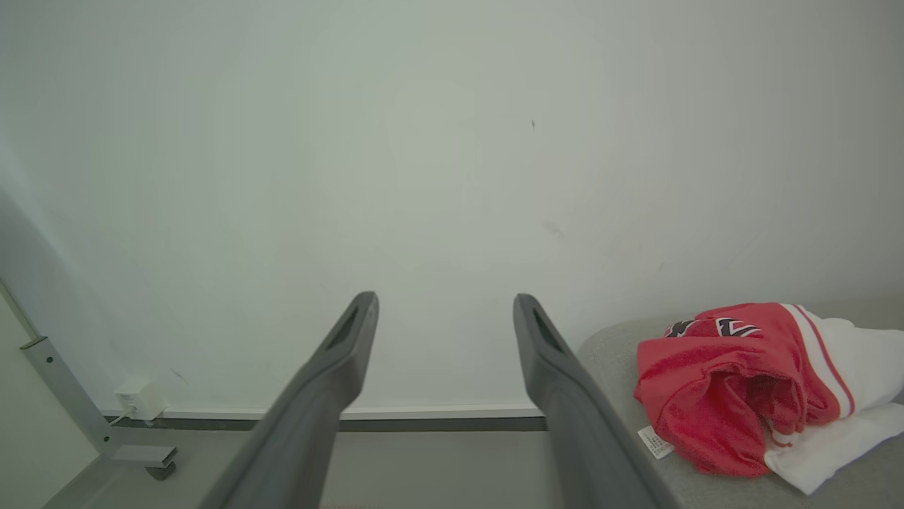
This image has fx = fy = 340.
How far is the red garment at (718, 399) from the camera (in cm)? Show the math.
True size: about 13.1 cm
Edges: (658, 434), (805, 350)
Size in the image = sqrt((805 - 658)^2 + (434 - 350)^2) = 169 px
Distance = focal length * true size / size in the image = 340 * 13.1 / 169 = 26.4 cm
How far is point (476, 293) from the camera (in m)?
0.613
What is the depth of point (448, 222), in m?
0.566
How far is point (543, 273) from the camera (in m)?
0.578
